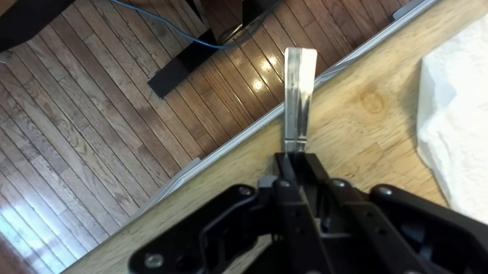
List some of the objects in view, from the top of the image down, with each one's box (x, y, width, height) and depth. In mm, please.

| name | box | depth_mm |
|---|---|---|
| black metal stand | [148, 0, 132, 99] | 932 |
| black metal stand | [0, 0, 74, 53] | 256 |
| white paper towel | [417, 15, 71, 209] | 171 |

